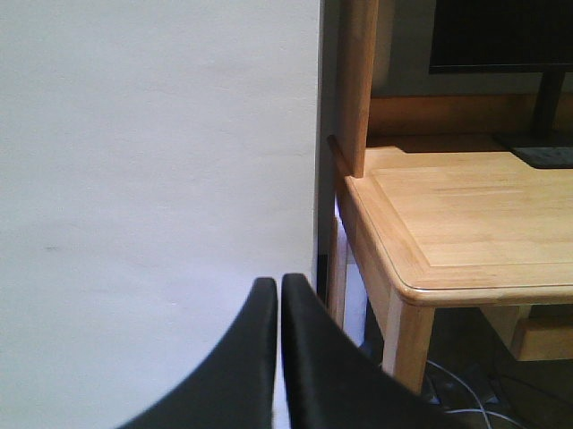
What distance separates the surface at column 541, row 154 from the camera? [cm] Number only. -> 80.6
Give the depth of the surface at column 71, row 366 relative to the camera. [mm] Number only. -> 878
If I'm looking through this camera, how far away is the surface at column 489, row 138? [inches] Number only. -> 35.7
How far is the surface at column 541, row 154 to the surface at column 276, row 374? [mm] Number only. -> 862
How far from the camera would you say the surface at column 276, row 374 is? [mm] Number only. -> 95
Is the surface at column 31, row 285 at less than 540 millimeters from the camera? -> no
